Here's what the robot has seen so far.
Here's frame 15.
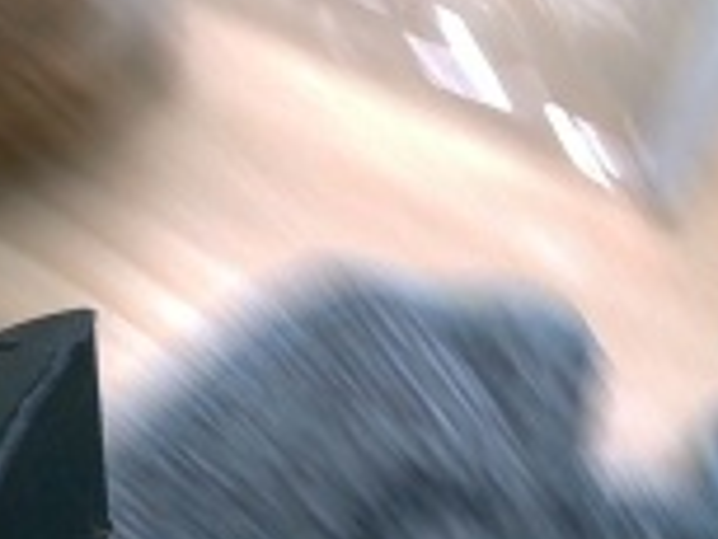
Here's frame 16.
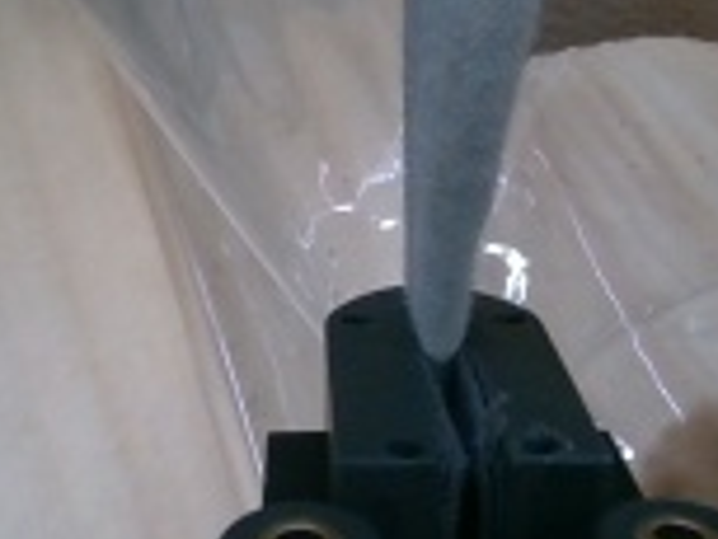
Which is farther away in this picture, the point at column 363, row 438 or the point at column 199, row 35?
the point at column 199, row 35
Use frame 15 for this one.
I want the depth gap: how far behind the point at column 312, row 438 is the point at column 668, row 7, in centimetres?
10.3 cm
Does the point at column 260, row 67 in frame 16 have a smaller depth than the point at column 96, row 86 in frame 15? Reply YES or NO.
NO
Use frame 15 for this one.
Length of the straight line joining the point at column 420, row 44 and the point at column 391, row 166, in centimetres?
4.6 cm
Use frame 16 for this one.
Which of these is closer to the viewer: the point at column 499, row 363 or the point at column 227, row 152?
the point at column 499, row 363
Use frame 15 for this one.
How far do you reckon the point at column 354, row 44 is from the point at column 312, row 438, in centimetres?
12.1 cm
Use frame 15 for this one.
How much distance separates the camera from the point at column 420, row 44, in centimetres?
28.0 cm
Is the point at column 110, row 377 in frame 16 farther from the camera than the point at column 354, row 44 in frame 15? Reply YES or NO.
NO
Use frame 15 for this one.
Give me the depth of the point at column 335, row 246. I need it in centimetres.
23.5 cm
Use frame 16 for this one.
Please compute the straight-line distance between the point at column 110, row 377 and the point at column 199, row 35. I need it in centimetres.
11.3 cm
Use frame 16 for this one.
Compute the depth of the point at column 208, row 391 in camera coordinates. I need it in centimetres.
23.2 cm
